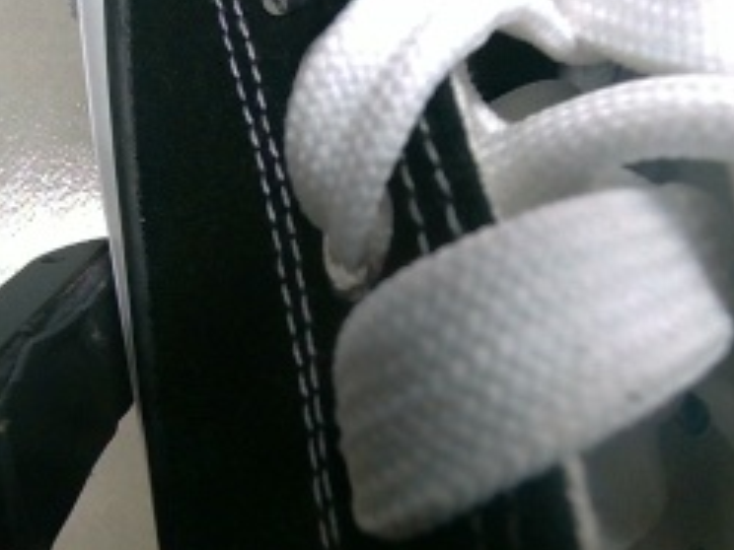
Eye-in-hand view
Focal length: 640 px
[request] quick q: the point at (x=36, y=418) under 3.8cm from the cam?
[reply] No
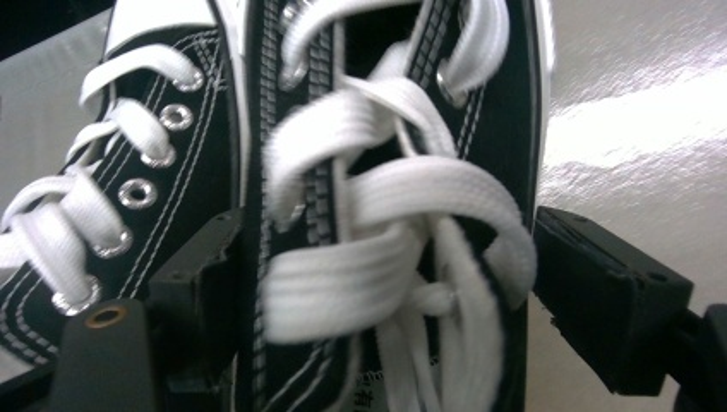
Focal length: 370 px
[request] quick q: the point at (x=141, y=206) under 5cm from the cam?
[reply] No
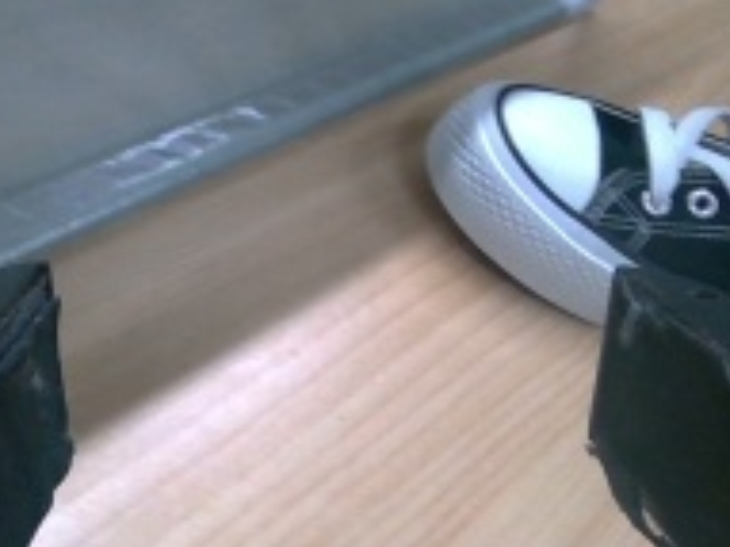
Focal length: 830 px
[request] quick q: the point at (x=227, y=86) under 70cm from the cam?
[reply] Yes
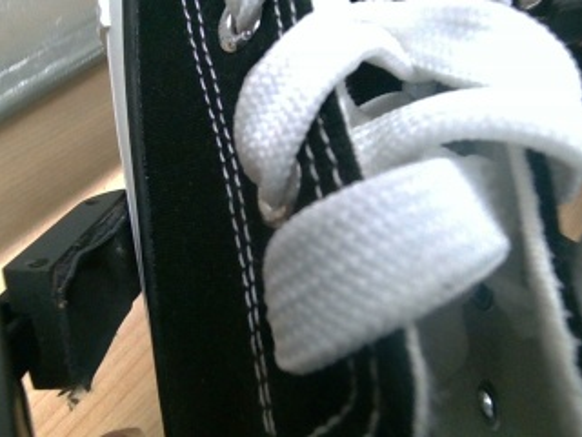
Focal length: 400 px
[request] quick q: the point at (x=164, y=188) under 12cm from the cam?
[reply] Yes
